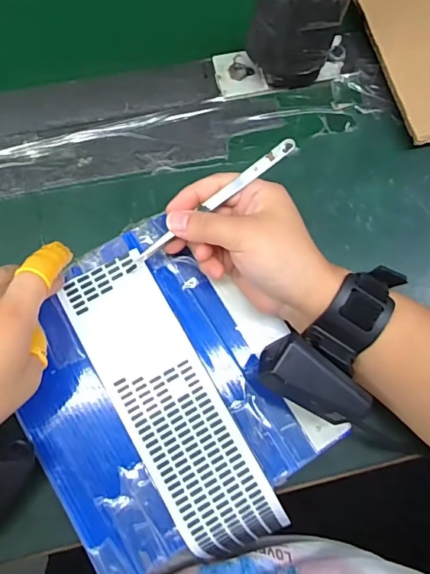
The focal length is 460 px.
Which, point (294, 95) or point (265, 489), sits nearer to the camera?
point (265, 489)

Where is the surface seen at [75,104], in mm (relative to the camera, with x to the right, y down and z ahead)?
(-112, -147, 369)

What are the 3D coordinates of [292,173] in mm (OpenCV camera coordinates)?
(61, -90, 366)

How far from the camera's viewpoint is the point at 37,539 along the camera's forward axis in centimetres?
30.0

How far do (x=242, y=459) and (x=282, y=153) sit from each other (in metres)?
0.20

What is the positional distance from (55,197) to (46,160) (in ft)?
0.10

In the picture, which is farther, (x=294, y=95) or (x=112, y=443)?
(x=294, y=95)

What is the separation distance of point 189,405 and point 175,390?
14 mm

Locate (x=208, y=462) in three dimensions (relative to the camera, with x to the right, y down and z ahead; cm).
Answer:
(-0.4, 11.8, 30.9)

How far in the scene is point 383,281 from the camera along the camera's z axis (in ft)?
0.96

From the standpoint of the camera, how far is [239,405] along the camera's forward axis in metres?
0.32

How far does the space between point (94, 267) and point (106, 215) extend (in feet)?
0.15

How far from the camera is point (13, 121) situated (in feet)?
1.19

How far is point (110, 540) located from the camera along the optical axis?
0.979 feet

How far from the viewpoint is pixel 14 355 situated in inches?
9.67

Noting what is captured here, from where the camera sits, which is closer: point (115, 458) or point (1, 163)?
point (115, 458)

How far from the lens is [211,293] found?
0.34m

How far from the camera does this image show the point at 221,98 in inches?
14.88

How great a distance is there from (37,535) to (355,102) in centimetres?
40.3

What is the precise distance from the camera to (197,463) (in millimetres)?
309

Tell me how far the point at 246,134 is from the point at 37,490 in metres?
0.30
